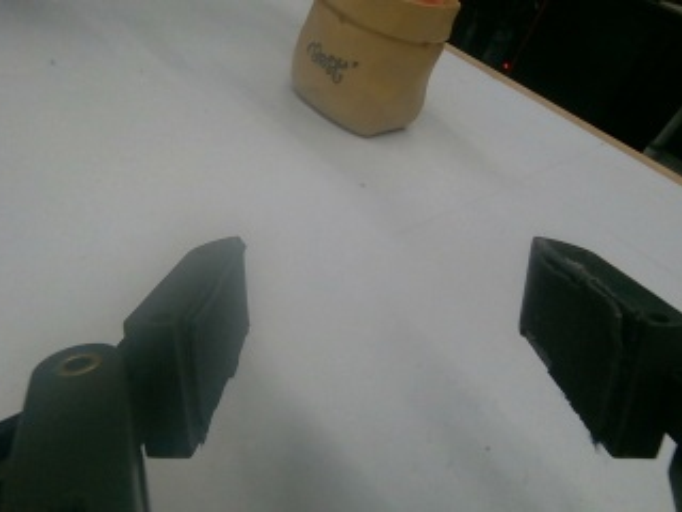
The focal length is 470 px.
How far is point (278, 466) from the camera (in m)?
0.121
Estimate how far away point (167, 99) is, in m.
0.244
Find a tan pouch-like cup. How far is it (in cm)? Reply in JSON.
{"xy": [369, 45], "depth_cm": 24.1}
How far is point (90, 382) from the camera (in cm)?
6.1
